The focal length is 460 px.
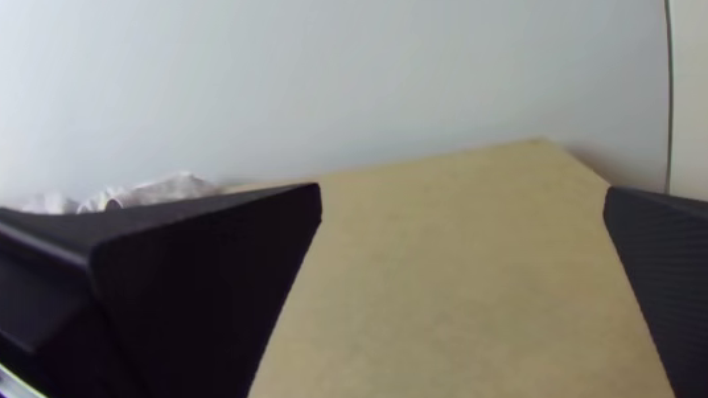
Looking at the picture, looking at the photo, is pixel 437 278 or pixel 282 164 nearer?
pixel 437 278

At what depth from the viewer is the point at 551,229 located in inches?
14.24

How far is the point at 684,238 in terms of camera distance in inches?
2.53

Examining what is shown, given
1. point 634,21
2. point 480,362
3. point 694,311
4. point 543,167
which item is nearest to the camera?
point 694,311

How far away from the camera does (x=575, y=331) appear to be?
9.94 inches

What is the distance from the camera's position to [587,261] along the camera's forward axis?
0.309 m

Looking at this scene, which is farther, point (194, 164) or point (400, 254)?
point (194, 164)

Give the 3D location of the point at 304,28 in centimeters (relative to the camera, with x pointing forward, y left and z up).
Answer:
(54.6, 6.8, 21.0)

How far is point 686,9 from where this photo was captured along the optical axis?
0.533m

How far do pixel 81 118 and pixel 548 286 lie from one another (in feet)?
2.101

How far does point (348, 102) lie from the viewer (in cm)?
58.5

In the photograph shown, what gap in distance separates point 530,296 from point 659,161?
0.541 metres

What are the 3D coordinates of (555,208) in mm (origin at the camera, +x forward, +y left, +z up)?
(390, -182, -14)

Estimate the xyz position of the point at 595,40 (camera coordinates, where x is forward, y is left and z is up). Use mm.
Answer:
(557, -344, 220)

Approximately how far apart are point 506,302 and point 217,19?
47.6 centimetres

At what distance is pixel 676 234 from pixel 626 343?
0.206 m

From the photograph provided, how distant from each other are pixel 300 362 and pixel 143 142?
451mm

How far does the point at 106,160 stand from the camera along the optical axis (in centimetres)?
61.5

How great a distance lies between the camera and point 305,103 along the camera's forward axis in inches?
23.04

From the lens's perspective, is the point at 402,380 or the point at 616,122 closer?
the point at 402,380

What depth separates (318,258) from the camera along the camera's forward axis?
0.401 meters

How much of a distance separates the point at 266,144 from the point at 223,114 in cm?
7.0

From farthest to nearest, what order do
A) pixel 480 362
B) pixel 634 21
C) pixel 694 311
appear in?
pixel 634 21 > pixel 480 362 > pixel 694 311
